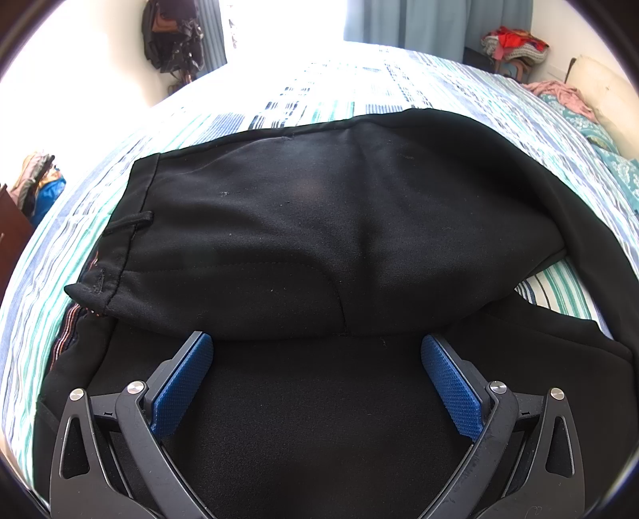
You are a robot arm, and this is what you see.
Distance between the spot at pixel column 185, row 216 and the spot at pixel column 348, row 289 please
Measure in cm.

approx 11.1 cm

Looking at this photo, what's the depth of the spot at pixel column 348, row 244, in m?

It's about 0.118 m away.

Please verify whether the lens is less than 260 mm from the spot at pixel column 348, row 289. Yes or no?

yes

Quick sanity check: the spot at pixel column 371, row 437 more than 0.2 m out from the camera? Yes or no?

no

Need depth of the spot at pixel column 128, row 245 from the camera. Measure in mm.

129 mm, roughly.

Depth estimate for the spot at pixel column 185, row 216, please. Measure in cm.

Roughly 13.9 cm.

